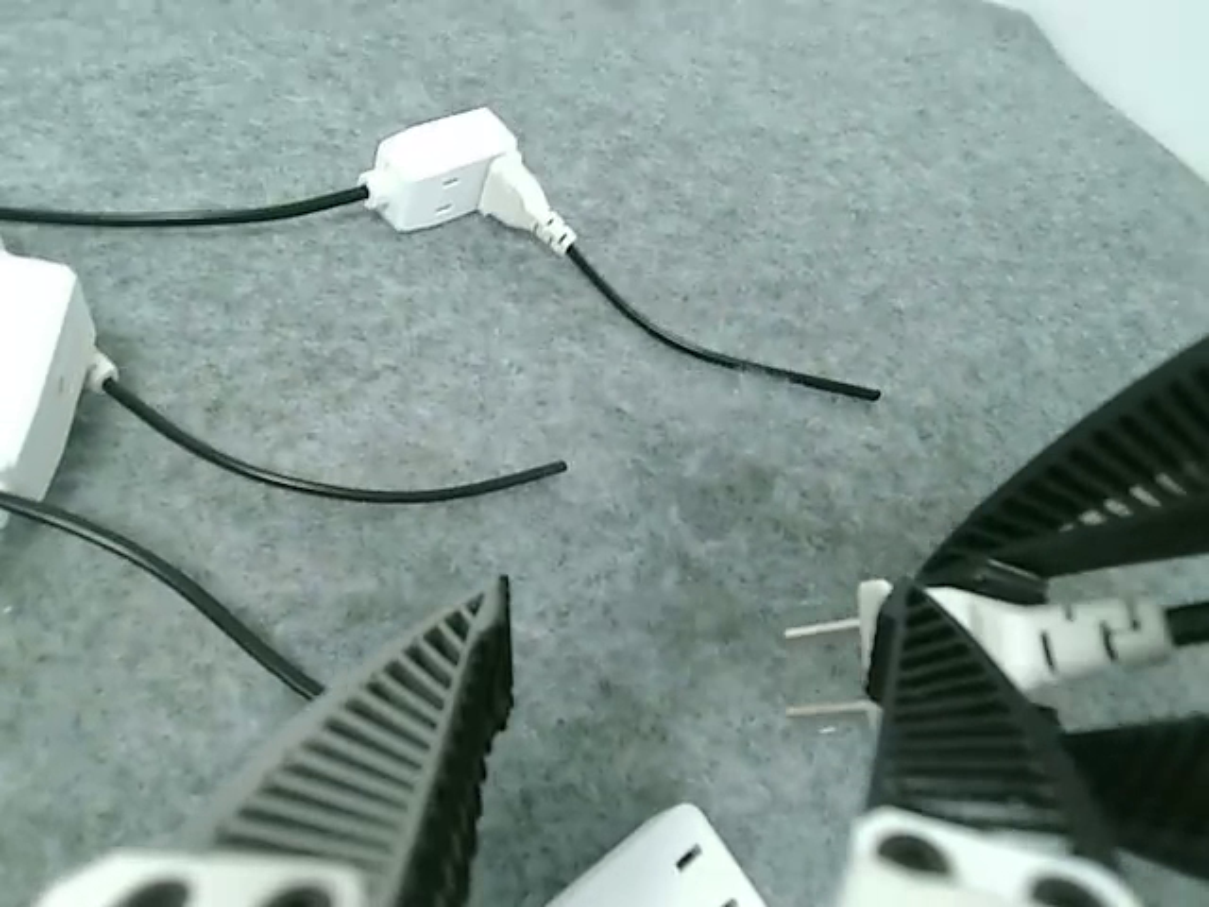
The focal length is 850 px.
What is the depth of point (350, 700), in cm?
9.2
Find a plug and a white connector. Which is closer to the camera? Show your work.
Plug: pixel (48, 335), depth ≈ 18.2 cm
White connector: pixel (446, 169), depth ≈ 28.6 cm
Compare the depths: 18.2 < 28.6
Closer to the camera: plug
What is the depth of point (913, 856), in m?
0.07
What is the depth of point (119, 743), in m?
0.18
